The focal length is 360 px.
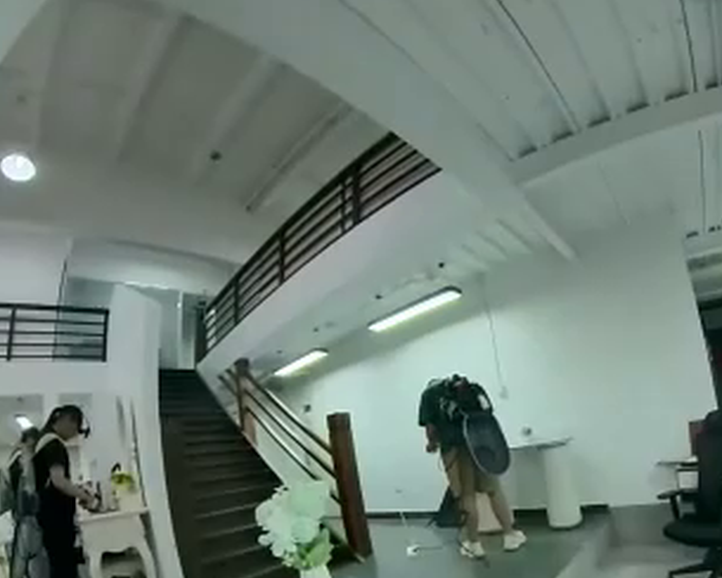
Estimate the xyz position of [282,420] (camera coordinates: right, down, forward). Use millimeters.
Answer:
(-957, 1433, 4141)

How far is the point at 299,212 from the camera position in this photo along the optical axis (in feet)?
15.225

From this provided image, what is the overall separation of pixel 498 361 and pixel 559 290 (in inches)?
36.07

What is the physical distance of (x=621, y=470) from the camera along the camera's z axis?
2077mm

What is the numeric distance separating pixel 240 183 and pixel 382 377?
11.856ft

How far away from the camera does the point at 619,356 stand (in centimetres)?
240.9

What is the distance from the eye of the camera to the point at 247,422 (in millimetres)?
4607

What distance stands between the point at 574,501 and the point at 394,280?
8.706 feet

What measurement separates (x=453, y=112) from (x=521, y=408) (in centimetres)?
246.8

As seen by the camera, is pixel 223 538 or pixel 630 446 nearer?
pixel 630 446

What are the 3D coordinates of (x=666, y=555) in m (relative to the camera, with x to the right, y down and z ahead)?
(2.021, 1.774, 1.360)

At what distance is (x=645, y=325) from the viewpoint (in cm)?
233.1

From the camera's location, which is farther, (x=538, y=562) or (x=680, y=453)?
(x=680, y=453)

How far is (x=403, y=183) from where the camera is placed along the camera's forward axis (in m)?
3.284

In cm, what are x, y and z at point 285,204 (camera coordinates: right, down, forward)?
(-112.7, -124.3, 585.2)

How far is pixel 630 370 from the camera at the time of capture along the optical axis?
229.6cm

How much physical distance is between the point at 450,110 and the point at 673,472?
2.964m

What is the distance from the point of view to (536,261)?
328.9 cm

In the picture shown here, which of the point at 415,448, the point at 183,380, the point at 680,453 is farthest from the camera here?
the point at 183,380

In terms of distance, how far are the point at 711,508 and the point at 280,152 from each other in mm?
6107

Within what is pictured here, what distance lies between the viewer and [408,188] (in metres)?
3.091

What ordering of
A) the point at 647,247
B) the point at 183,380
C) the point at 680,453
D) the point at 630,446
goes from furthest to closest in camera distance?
the point at 183,380 → the point at 647,247 → the point at 630,446 → the point at 680,453

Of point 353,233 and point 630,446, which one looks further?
point 353,233
